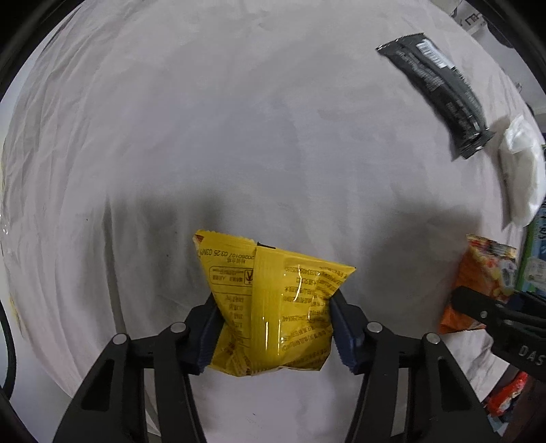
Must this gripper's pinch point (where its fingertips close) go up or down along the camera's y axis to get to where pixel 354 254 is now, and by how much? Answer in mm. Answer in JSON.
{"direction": "up", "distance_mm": 21}

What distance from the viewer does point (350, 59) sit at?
100mm

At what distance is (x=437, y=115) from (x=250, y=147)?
146 millimetres

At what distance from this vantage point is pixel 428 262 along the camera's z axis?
0.388 feet

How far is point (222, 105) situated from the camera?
0.101m

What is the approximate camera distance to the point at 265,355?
0.263 ft

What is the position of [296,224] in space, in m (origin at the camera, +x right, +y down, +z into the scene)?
(0.011, -0.003, 0.111)

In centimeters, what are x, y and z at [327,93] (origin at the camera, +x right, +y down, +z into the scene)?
(3.1, -8.2, 10.3)

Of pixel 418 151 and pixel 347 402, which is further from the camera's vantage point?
pixel 347 402

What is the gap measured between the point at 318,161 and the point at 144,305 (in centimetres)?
14.2

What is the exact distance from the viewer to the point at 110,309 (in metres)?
0.113

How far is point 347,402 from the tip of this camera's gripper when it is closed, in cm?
13.7

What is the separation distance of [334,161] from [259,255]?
65 millimetres

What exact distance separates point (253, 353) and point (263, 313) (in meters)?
0.020

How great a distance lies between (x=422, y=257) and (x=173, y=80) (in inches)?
7.99

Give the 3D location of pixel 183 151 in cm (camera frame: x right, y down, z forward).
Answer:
(-5.2, -4.4, 10.4)

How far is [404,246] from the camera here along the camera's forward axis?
116 mm

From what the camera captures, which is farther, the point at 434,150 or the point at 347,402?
the point at 347,402

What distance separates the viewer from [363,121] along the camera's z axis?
10.6 cm

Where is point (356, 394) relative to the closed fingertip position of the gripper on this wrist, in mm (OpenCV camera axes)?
(71, 109, 0)

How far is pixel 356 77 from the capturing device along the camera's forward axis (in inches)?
4.01

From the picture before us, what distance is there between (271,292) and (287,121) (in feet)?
0.291

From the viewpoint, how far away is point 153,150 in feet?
0.337

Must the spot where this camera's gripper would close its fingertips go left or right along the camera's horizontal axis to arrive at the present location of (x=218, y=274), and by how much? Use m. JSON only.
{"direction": "left", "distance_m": 0.025}
